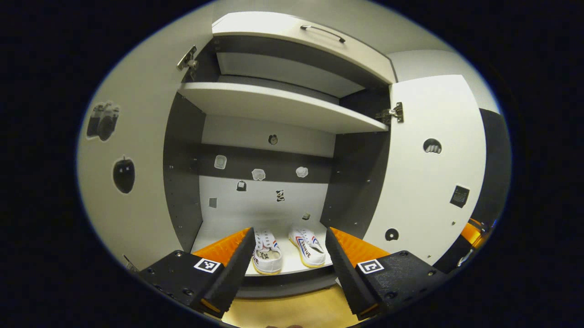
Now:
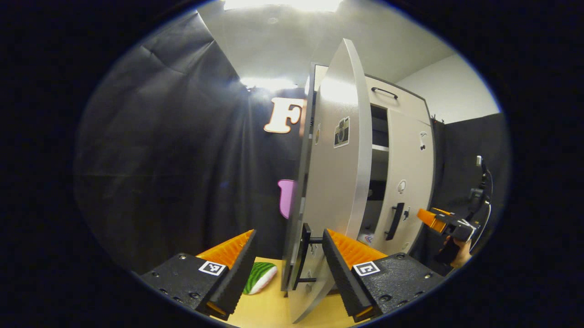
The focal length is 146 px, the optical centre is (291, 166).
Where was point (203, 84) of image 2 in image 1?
out of view
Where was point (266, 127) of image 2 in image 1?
hidden
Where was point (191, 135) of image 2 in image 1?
out of view
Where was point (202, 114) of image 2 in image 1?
out of view
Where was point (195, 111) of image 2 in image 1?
out of view
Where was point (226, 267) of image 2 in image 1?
on the gripper
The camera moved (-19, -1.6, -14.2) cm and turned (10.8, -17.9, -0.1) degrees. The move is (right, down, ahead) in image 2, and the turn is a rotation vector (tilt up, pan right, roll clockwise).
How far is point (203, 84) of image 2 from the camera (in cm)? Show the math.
In image 1: out of view, so can't triangulate
Depth ≈ 42.4 cm
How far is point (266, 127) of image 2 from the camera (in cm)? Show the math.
In image 1: hidden, so can't triangulate
Depth ≈ 85.1 cm
